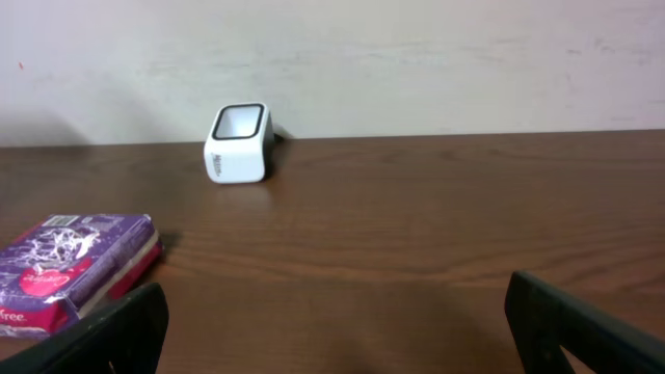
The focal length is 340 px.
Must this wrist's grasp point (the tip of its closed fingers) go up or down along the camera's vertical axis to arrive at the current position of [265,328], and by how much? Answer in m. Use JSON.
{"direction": "down", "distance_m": 0.085}

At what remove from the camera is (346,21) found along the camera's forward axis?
51.5 centimetres

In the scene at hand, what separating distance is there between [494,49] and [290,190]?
0.373 metres

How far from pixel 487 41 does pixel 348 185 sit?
30.4 centimetres

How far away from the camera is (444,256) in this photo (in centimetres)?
33.5

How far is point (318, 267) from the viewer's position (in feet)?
1.112

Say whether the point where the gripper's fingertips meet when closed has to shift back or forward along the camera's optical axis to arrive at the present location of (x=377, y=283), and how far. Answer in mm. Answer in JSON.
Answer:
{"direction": "forward", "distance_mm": 220}

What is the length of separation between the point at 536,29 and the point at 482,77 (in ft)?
0.305

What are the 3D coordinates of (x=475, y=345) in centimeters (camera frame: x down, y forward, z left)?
(12.1, 25.3, -11.0)

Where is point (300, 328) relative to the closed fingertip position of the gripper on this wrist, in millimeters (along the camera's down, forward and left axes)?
(84, 184, 24)

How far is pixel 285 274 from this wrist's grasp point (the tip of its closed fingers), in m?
0.250

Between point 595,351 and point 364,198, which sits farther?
point 364,198

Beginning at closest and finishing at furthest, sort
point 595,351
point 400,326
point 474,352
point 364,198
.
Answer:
1. point 595,351
2. point 474,352
3. point 400,326
4. point 364,198

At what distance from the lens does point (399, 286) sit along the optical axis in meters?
0.308

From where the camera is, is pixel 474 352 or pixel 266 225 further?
pixel 266 225

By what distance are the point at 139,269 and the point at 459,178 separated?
399 millimetres

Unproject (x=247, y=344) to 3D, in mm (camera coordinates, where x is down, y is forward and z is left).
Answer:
(128, 271, 66)

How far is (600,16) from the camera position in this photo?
0.468 metres

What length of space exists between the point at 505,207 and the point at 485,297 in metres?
0.144

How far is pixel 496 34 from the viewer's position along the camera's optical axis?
49.6 centimetres

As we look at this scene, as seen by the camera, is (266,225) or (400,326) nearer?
(400,326)

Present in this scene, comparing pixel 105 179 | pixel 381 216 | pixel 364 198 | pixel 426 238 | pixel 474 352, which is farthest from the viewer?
pixel 105 179

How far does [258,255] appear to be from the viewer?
36.3 centimetres

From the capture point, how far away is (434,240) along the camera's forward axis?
35.6 cm

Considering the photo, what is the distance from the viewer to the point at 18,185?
567 mm

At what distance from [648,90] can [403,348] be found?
1.849 feet

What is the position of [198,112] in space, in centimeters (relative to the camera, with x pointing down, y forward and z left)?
(-13.6, 62.9, 24.4)
